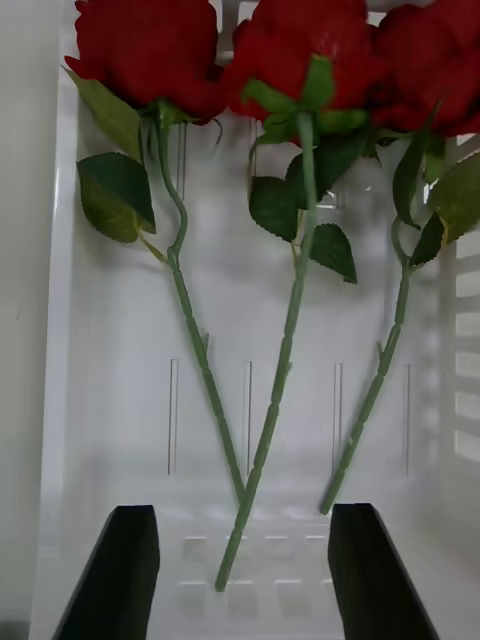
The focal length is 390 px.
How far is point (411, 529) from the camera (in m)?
0.246
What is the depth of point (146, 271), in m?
0.252
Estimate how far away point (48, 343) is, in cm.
21.8
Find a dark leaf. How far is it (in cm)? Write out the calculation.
Position in the image: (332, 247)
Edges: (328, 267), (347, 239)
Apparent size = √((347 − 328)² + (267 − 239)²) = 34 px
True size ≈ 2.2 cm
Depth = focal length × true size / apparent size = 390 × 2.2 / 34 = 25.2 cm
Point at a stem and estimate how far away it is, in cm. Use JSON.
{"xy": [305, 130], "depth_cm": 20.6}
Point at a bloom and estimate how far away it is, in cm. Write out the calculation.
Position in the image: (139, 52)
Edges: (65, 59), (214, 59)
Apparent size = 214 − 65 = 149 px
True size ≈ 7.8 cm
Depth = focal length × true size / apparent size = 390 × 7.8 / 149 = 20.4 cm
